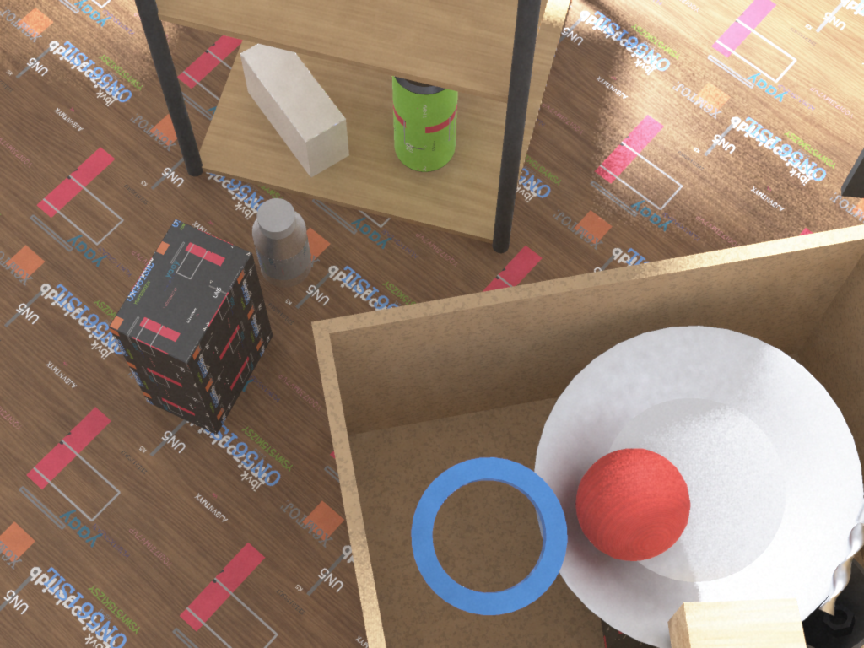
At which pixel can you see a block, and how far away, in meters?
(296, 106), 1.194 meters

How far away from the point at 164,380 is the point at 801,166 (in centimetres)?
58.3

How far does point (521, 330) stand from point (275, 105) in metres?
0.331

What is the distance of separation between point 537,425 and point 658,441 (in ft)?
0.541

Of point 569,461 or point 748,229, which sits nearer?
point 569,461

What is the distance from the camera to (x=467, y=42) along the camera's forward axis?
1.026 metres

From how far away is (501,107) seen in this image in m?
1.268

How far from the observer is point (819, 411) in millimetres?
994

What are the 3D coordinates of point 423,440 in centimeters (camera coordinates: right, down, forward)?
(-0.7, 9.4, 115.2)

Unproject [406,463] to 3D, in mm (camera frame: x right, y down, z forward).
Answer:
(-21, 112, 1144)

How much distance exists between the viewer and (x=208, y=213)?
1233 millimetres

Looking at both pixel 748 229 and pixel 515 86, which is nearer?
pixel 515 86

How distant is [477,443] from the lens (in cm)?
115.1

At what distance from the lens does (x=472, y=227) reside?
122.2 cm

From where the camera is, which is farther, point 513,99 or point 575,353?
point 575,353

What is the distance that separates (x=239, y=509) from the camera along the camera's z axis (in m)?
1.132

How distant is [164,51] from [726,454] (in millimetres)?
507

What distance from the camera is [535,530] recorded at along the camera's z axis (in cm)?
112.4
